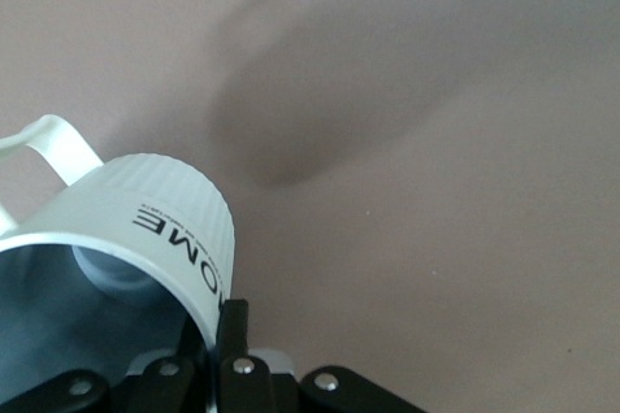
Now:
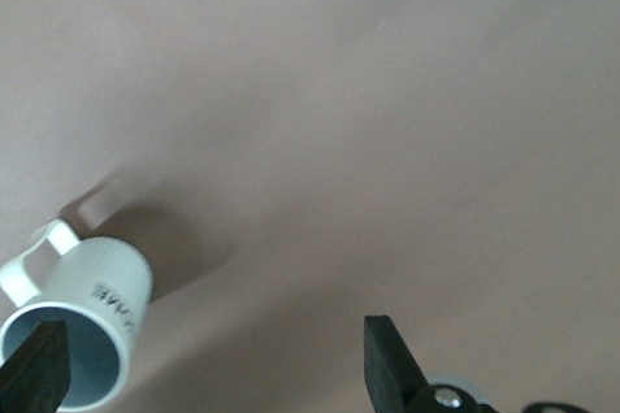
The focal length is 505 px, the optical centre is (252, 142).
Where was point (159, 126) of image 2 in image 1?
[252, 31]
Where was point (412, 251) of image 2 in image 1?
[590, 199]
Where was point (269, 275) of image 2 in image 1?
[392, 231]
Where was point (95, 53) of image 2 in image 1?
out of view
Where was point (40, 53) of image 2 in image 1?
out of view
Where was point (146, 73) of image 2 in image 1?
out of view
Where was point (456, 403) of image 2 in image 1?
on the gripper
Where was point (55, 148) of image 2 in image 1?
[124, 64]
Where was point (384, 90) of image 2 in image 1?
out of view
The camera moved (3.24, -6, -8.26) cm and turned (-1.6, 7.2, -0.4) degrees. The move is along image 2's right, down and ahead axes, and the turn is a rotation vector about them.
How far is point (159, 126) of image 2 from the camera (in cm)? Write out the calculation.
Match in image 1: (252, 31)
Lens distortion: small
Corrected for the turn = (252, 31) rotated by (1.6, -7.2, 0.4) degrees = (189, 15)
Shift in y = 15 − 126 = -111 px
Pixels from centre = 15 − 142 = -127 px
Depth = (focal length × move down − pixels from centre × move ahead) ÷ shift = (505 × (-6) − (-127) × (-8.26)) ÷ (-111) = (-3030 − 1049.02) ÷ (-111) = -4079.02 ÷ (-111) = 36.7 cm
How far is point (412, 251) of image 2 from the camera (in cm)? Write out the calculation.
Match in image 1: (590, 199)
Lens distortion: small
Corrected for the turn = (590, 199) rotated by (1.6, -7.2, 0.4) degrees = (504, 183)
Shift in x = 504 − 412 = 92 px
Pixels from centre = 504 − 252 = 252 px
Depth = (focal length × move right − pixels from centre × move ahead) ÷ shift = (505 × 3.24 − 252 × (-8.26)) ÷ 92 = (1636.2 − (-2081.52)) ÷ 92 = 3717.72 ÷ 92 = 40.4 cm
